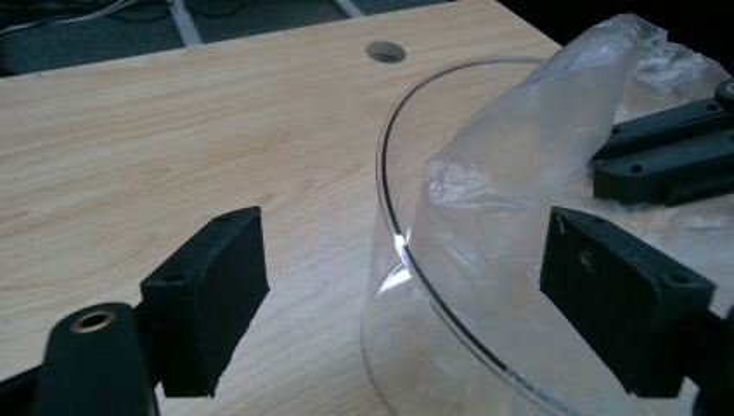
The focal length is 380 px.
Give me the depth of the point at column 343, row 354. (Unit: cm) Tell me briefly.

It's roughly 24.2 cm from the lens.

I want the one farther from the camera, the point at column 414, row 65 or the point at column 302, row 184. Tell me briefly.

The more distant is the point at column 414, row 65.

what is distance of the point at column 302, row 342 to the camera
(Unit: cm) Tell me briefly.

Around 24.4 cm.

how far away is the point at column 127, row 325 from the camera in this shot
(Unit: cm) Tell me briefly.

It's about 6.2 cm away.

what is distance of the point at column 194, row 163 to the camera
(Unit: cm) Tell me briefly.

Somewhere near 32.2 cm.

Tell me the distance between the camera and the point at column 224, row 283. (Unit: cm) Tell me briefly.

7.9 cm from the camera.

